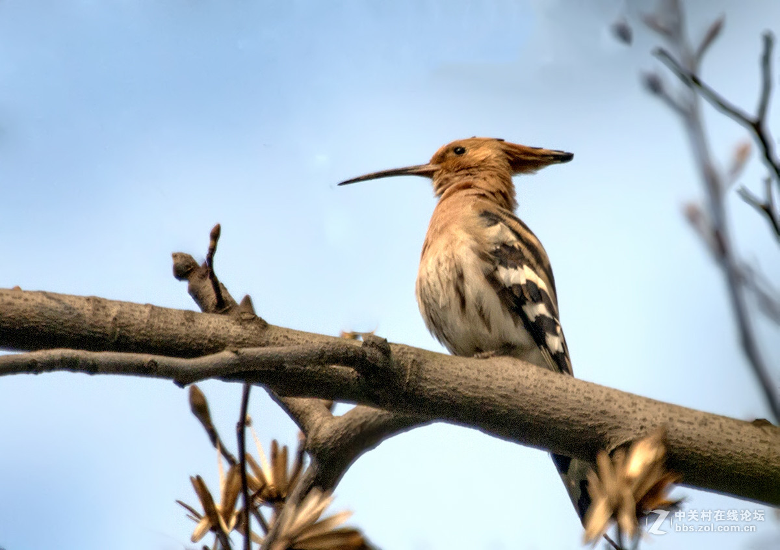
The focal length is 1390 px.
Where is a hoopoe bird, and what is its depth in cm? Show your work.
Pixel: (491, 265)
Edge pixels: (451, 144), (582, 518)
Size in the image = sqrt((582 - 451)^2 + (518 - 144)^2) = 396 px
Physical size ≈ 21.0 cm
Distance from the camera = focal length * physical size / size in the image = 1390 * 21.0 / 396 = 73.7 cm
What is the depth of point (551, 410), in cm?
57.6
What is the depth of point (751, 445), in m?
0.573
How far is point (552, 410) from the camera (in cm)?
57.6
